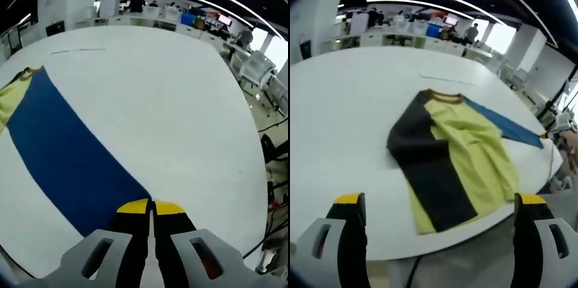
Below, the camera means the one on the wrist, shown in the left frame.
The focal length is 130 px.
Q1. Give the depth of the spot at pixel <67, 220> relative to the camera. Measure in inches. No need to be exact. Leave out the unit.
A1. 4

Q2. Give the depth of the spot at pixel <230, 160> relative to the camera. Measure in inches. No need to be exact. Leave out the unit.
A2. 6

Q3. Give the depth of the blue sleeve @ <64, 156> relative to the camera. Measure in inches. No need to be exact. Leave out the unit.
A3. 5

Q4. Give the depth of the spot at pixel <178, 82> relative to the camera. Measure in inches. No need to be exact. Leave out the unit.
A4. 10

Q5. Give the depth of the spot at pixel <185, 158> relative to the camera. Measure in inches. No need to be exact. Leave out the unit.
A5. 6

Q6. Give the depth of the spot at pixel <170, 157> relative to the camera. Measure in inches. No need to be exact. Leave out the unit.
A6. 6

